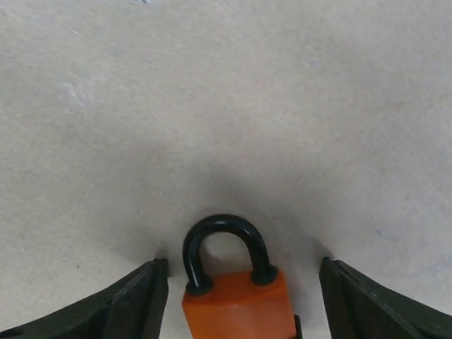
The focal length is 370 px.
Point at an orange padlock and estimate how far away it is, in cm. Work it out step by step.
Location: (245, 325)
Edges: (184, 310), (285, 287)
Size in pixels = √((285 - 184)² + (310 - 287)²) = 104 px
Real size ≈ 3.9 cm
Depth = focal length × real size / size in pixels = 370 × 3.9 / 104 = 13.9 cm
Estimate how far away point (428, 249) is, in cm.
14.9
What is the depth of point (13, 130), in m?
0.13
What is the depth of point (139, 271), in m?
0.12
